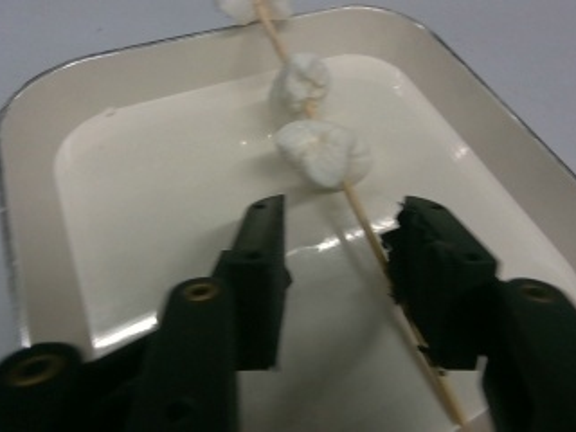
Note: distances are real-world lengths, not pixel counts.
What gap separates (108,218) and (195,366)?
0.08m

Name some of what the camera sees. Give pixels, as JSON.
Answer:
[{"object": "thin wooden skewer", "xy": [371, 238]}]

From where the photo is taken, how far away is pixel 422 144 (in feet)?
0.46

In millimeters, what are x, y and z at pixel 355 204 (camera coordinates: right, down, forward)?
(20, -3, 115)

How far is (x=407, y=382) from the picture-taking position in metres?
0.10

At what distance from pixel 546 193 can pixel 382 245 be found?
0.06 m

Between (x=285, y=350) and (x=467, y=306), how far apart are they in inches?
2.02

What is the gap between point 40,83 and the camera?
0.403 feet

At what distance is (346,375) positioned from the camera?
0.324 feet

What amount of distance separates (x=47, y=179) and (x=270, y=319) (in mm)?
91

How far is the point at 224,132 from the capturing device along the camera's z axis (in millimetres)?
139

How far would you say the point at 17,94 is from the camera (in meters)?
0.12

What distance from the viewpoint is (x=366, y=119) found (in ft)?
0.48

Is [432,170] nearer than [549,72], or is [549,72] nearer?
[432,170]

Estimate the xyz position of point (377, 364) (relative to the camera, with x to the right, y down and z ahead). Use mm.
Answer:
(23, 39, 100)

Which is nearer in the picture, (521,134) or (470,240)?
(470,240)

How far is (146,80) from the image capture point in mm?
139

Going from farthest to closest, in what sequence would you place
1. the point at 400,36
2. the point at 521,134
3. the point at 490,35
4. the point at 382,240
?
1. the point at 490,35
2. the point at 400,36
3. the point at 521,134
4. the point at 382,240
